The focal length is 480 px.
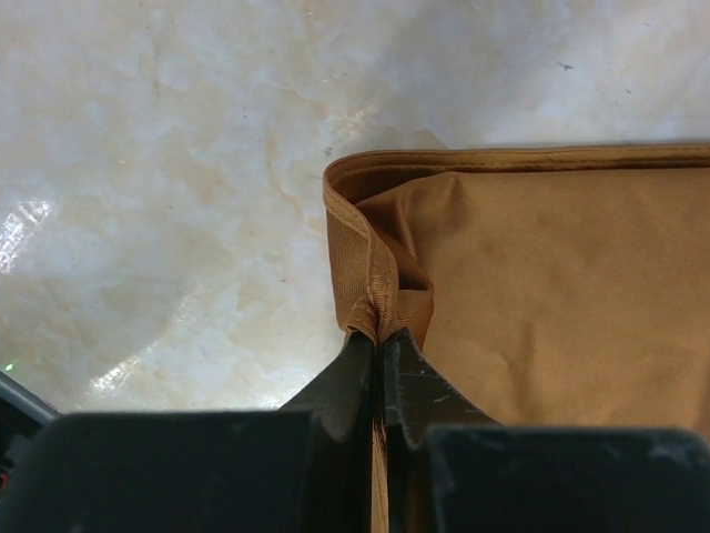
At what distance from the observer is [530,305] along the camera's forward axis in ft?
0.654

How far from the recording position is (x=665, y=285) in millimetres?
185

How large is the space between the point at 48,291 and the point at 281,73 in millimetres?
158

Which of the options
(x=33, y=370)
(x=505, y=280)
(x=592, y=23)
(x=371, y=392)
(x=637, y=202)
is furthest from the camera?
(x=33, y=370)

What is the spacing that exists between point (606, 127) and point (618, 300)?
71 mm

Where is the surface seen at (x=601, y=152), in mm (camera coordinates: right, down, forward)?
(90, -41, 169)

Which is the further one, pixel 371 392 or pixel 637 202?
pixel 637 202

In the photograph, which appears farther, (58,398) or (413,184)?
(58,398)

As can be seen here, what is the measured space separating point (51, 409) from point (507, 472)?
31.0 cm

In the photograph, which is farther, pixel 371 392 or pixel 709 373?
pixel 709 373

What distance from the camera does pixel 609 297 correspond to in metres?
0.191

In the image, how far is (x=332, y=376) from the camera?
9.7 cm

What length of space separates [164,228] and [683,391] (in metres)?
0.241

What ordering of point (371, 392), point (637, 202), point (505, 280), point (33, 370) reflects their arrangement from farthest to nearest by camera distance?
point (33, 370) → point (505, 280) → point (637, 202) → point (371, 392)

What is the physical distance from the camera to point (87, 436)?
1.31 inches

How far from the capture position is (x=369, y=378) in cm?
9.7

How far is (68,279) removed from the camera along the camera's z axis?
0.231 meters

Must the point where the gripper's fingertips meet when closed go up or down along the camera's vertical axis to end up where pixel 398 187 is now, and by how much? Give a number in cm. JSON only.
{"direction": "up", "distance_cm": 5.0}

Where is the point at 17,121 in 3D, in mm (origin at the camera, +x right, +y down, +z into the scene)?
(-135, -58, 198)

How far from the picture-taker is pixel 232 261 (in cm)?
21.3

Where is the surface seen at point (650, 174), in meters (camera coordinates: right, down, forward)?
(0.108, -0.034, 0.169)

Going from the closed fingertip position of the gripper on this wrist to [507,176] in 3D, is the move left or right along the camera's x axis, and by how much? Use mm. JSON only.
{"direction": "right", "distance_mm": 49}

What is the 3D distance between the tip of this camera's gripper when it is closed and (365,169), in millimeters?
66

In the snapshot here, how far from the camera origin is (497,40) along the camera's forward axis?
158 mm

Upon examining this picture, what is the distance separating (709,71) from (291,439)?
18.8 cm

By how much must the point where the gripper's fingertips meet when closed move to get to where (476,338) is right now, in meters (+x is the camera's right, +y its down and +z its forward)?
(0.046, 0.012, 0.061)

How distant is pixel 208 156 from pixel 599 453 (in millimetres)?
187
